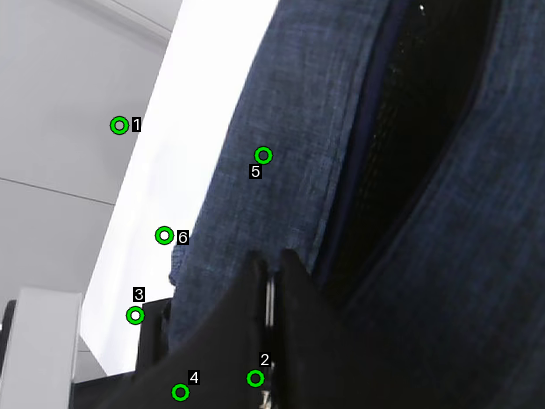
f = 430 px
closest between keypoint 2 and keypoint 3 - keypoint 2
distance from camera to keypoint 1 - 38.2 inches
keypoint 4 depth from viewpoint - 2.4 inches
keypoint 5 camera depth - 6.0 inches
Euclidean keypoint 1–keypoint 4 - 38.9 inches
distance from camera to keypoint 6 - 23.8 inches
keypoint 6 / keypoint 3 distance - 4.9 inches
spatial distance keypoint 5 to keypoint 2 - 3.8 inches
